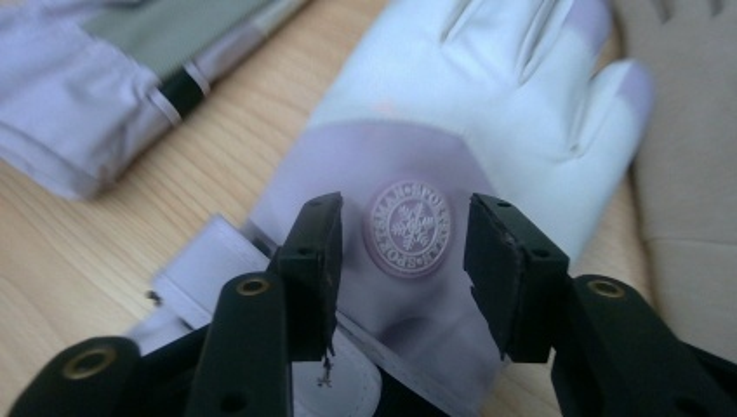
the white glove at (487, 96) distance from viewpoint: 11.4 cm
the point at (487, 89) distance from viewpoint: 11.4 cm
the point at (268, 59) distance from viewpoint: 20.3 cm
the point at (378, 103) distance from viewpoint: 11.1 cm
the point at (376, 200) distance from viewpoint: 10.0 cm
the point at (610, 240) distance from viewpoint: 15.3 cm
